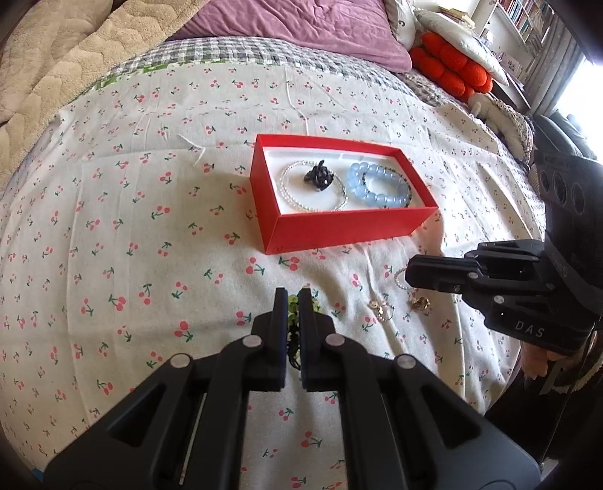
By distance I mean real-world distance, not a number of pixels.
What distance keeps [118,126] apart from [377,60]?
2.406 feet

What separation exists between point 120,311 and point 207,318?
76 millimetres

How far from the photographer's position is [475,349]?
0.616 ft

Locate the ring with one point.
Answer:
(400, 280)

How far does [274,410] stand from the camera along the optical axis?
132mm

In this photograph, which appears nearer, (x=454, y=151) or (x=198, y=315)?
(x=198, y=315)

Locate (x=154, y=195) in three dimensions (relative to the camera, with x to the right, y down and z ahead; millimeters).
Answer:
(-131, -40, 190)

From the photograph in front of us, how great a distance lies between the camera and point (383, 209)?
0.181 meters

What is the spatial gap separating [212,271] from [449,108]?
26.12 inches

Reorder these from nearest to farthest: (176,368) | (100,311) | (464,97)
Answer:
(176,368)
(100,311)
(464,97)

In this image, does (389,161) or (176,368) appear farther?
(389,161)

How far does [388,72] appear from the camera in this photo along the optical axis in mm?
514

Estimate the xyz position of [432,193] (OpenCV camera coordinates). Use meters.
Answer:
(0.205, -0.063, 0.288)

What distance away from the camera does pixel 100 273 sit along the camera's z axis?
148 millimetres

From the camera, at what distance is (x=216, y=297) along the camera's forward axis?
163 millimetres

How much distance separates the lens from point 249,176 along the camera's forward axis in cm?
23.7

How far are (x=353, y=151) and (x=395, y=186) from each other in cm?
6.0

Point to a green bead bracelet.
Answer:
(292, 306)

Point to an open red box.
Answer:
(339, 231)

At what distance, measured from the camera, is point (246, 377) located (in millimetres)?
66
